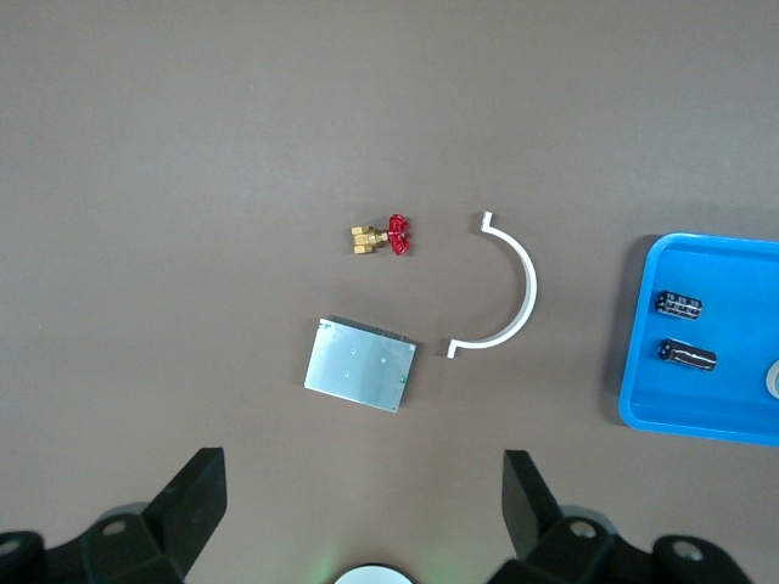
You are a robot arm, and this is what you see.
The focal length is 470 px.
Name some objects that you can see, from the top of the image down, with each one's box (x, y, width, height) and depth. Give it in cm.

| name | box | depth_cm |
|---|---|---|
| white curved handle | [447, 210, 91, 149] | 61.8 |
| brass valve | [352, 226, 38, 28] | 61.0 |
| blue tray | [620, 234, 159, 213] | 61.5 |
| black cylindrical capacitor | [655, 291, 47, 29] | 60.6 |
| silver metal box | [304, 315, 112, 97] | 62.5 |
| black cylindrical capacitor | [658, 338, 59, 33] | 61.3 |

